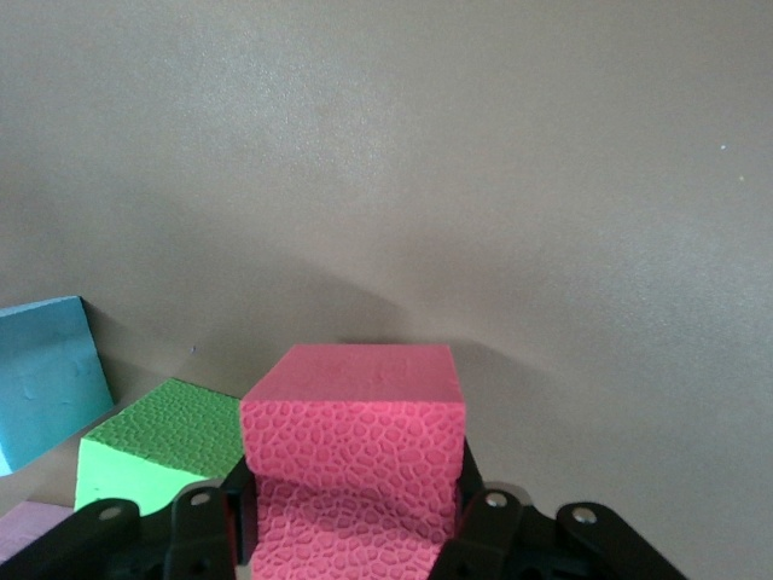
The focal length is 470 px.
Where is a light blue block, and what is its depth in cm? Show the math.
Location: (42, 376)
Endpoints: (57, 299), (57, 445)
Apparent size = 445 - 299 = 146 px
Actual size ≈ 6.5 cm
Distance = focal length · actual size / apparent size = 470 · 6.5 / 146 = 20.9 cm
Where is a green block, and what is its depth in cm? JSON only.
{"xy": [158, 445], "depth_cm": 18.3}
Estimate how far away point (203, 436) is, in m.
0.195
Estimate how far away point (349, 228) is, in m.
0.204
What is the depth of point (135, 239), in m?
0.215
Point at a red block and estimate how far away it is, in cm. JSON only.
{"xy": [354, 448], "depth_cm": 12.7}
